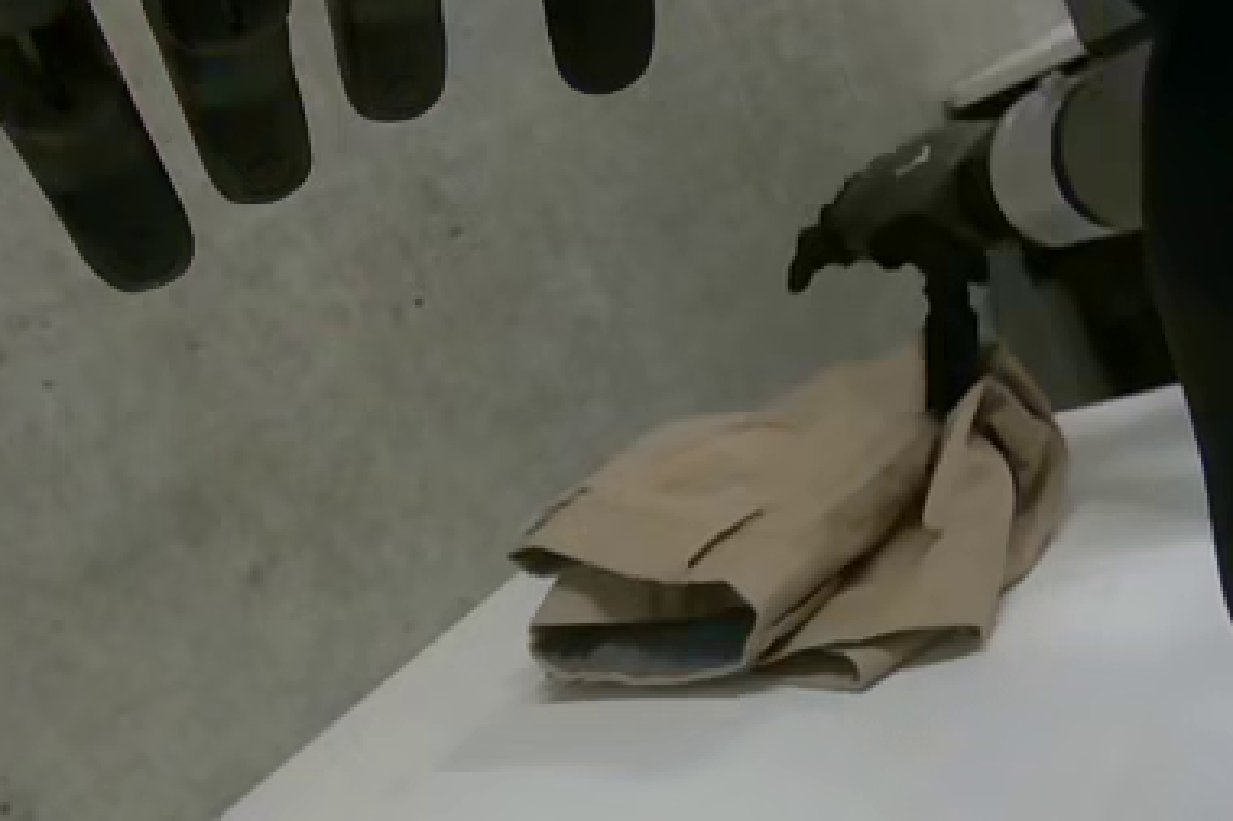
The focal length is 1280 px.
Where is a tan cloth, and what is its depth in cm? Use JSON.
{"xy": [812, 537], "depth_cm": 55.1}
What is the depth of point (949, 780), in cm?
42.4
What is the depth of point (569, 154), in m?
1.077
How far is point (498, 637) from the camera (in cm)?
82.4
